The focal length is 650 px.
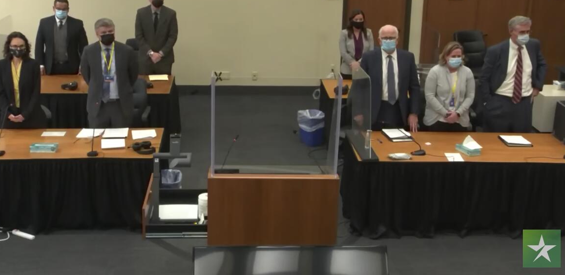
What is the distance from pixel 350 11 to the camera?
349 inches

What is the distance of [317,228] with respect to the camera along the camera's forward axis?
3.31 metres

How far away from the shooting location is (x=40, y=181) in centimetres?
462

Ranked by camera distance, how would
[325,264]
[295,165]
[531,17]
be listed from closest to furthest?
1. [325,264]
2. [295,165]
3. [531,17]

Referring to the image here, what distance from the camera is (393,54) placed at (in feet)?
17.1

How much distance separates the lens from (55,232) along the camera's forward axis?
4756 millimetres

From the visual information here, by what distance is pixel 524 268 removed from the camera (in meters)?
4.33

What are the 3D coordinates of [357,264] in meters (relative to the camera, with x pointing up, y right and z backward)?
(-0.58, 0.34, -2.97)

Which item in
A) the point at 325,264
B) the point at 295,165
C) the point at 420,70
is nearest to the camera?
the point at 325,264

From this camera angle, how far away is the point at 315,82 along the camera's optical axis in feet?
29.0

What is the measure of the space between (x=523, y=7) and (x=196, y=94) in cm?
469

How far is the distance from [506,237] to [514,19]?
1.82m

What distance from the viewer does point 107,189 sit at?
469 centimetres

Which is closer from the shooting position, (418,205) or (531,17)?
(418,205)

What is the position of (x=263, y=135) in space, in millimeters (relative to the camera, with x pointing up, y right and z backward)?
(27, -203, -7089)

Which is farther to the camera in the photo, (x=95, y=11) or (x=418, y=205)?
(x=95, y=11)

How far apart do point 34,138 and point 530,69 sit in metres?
4.05

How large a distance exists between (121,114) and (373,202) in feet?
7.33

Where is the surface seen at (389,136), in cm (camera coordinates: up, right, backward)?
(1, 84, -509)

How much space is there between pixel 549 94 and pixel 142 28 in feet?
14.6

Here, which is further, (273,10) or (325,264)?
(273,10)

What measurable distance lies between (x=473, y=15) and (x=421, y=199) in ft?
16.6

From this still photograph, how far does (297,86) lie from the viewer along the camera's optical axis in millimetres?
8977
